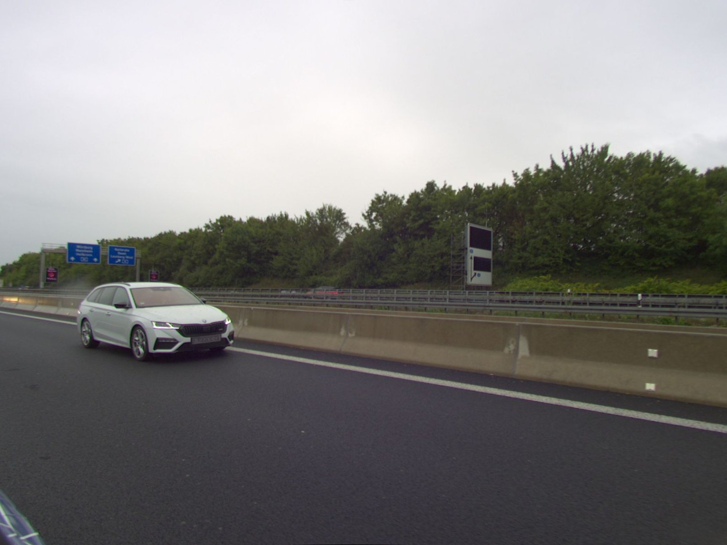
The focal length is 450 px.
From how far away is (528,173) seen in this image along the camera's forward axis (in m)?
47.1

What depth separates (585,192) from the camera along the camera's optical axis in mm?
43545

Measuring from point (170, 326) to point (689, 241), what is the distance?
138ft

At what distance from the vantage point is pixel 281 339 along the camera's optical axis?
10.2m

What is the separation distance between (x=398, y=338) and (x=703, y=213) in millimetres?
40511

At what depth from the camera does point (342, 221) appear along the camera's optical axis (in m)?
67.7

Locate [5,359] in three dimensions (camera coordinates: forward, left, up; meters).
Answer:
(8.70, 7.01, -1.66)

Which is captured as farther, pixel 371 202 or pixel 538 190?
pixel 371 202

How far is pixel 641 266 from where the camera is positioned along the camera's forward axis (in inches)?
1604

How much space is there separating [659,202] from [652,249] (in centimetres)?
401

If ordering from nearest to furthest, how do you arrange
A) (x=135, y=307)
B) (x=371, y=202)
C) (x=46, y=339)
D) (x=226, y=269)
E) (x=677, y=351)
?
(x=677, y=351), (x=135, y=307), (x=46, y=339), (x=371, y=202), (x=226, y=269)

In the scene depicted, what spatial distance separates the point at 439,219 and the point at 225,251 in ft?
118

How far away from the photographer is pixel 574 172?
42771 mm

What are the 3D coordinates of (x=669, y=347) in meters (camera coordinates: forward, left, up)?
(5.76, -3.81, -0.91)

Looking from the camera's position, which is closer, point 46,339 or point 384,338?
point 384,338

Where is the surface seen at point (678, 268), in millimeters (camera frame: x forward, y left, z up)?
(39074, -26640, 357)

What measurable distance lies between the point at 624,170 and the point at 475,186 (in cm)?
1511

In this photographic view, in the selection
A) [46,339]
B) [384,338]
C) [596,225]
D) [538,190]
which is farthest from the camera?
[538,190]

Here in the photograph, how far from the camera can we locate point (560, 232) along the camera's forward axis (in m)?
41.8

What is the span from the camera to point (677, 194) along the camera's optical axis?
38989 millimetres

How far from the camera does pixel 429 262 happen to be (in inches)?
2079

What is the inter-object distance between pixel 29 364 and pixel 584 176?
4422cm

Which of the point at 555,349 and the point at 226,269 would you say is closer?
the point at 555,349
